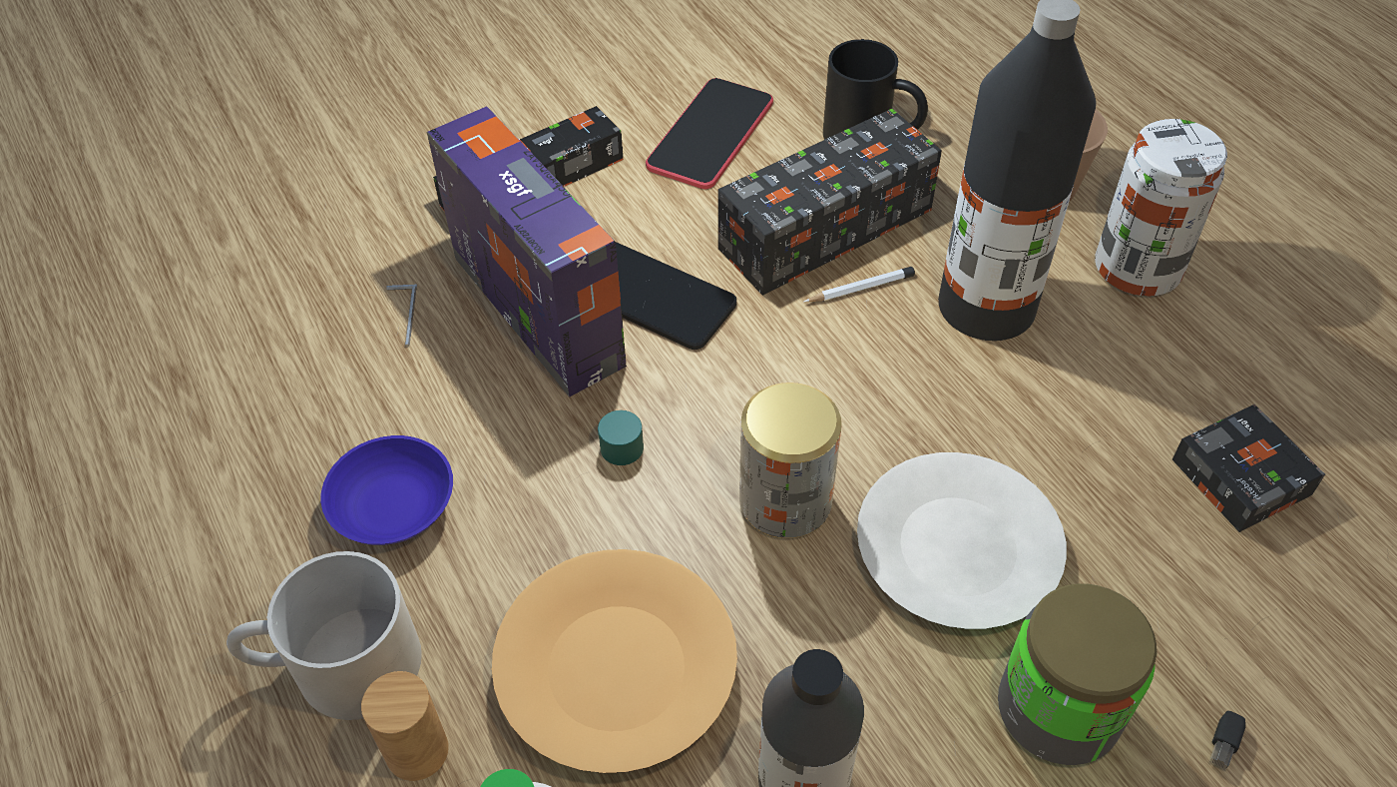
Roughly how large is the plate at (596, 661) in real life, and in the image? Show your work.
Physical span ≈ 17.5 cm
Endpoints: (492, 661), (735, 661)
Span in pixels = 735 - 492 = 243 px
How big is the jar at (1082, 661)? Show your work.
Physical span ≈ 12.8 cm
Endpoints: (1036, 755), (1117, 592)
Span in pixels = √((1117 - 1036)² + (755 - 592)²) = 182 px
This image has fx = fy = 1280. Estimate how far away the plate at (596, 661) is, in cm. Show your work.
Depth = focal length × physical span / span in pixels = 1280 × 17.5 / 243 = 92.2 cm
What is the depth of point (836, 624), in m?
0.95
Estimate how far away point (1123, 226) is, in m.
1.11
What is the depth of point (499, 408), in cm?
108.6
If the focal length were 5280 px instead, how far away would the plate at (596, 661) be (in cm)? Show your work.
Depth = focal length × physical span / span in pixels = 5280 × 17.5 / 243 = 380.2 cm
